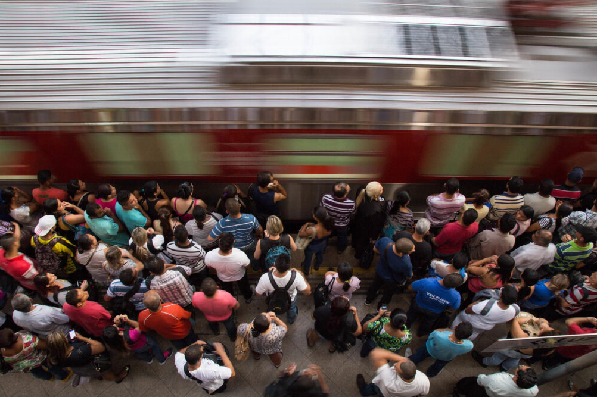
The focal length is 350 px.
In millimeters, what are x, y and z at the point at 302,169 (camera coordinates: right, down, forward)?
(61, -389, 4826)

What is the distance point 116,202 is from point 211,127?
1539mm

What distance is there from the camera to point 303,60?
4.14 meters

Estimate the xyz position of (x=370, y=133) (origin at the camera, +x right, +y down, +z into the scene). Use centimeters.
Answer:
(90, -81, 440)

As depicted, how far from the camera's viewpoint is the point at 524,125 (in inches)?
173

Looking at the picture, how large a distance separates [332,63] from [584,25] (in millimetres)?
3793

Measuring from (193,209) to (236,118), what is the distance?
119 centimetres

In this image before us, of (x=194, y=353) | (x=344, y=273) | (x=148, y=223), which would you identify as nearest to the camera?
(x=194, y=353)

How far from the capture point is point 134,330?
361 centimetres

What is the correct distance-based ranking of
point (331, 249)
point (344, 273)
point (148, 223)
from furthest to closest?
1. point (331, 249)
2. point (148, 223)
3. point (344, 273)

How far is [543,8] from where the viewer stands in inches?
191

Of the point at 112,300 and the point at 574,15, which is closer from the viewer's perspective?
the point at 112,300

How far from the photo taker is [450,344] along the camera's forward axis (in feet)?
11.2

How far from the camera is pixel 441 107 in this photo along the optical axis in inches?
167

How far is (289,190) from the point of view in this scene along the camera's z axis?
16.8 ft

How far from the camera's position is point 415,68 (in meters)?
4.22

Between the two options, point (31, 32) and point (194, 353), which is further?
point (31, 32)

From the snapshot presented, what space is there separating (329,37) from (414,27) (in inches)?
44.4

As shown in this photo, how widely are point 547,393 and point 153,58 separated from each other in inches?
246

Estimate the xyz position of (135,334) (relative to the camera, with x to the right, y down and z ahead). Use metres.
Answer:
(-1.66, 1.39, 3.61)

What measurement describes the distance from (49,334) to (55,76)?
3059mm

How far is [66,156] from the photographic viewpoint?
467cm

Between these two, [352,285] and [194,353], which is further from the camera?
[352,285]
